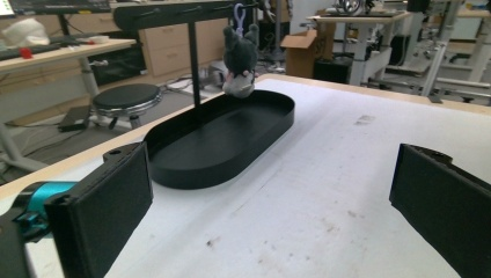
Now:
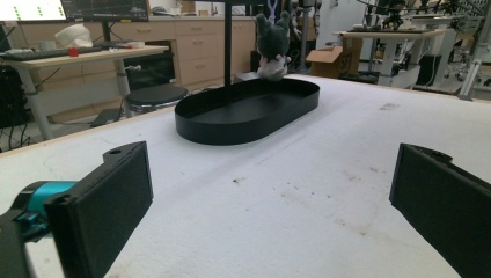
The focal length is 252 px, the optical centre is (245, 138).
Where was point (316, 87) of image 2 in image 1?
[291, 103]
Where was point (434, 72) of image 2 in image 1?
[405, 52]
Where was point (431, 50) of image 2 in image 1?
[401, 30]
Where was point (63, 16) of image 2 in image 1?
[9, 11]
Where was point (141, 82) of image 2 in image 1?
[111, 75]
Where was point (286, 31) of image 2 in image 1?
[257, 44]
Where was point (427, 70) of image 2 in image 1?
[398, 49]
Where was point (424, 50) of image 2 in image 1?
[395, 31]
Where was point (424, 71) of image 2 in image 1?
[395, 51]
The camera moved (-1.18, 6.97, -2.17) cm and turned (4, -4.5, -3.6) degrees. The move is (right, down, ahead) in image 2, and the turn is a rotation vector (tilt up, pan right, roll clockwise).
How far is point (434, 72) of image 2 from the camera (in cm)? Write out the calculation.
In image 1: (405, 52)
Lens distortion: small
With the camera's turn undone = (405, 52) rotated by (-4, 4.5, 3.6) degrees = (435, 78)
Parallax in y = 78 - 72 = 6 px, too small to triangulate
Depth by eye: about 292.9 cm
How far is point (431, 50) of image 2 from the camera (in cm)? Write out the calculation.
In image 1: (401, 30)
Lens distortion: small
With the camera's turn undone = (401, 30) rotated by (-4, 4.5, 3.6) degrees = (431, 56)
Parallax in y = 56 - 50 = 6 px, too small to triangulate
Depth by eye: about 283.1 cm
